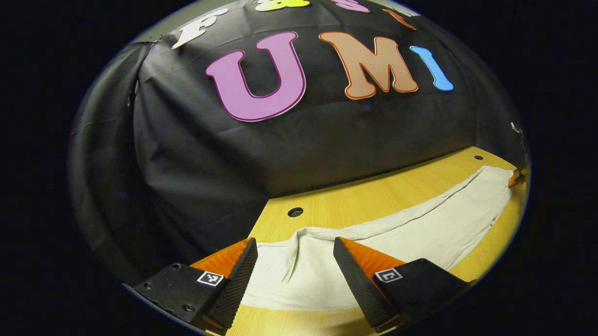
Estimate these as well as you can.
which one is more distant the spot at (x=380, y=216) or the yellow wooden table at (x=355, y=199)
For the spot at (x=380, y=216) versus the yellow wooden table at (x=355, y=199), the deeper object is the yellow wooden table at (x=355, y=199).

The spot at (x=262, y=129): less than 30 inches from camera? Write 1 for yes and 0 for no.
1

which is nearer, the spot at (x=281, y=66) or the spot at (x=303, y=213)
Of the spot at (x=281, y=66) and the spot at (x=303, y=213), the shallower in depth is the spot at (x=281, y=66).

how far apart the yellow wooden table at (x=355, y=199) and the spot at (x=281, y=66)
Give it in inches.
From the yellow wooden table at (x=355, y=199) to the spot at (x=281, y=66) it is 19.2 inches.

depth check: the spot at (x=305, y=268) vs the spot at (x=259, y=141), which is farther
Between the spot at (x=305, y=268) and the spot at (x=259, y=141), the more distant from the lens is the spot at (x=259, y=141).

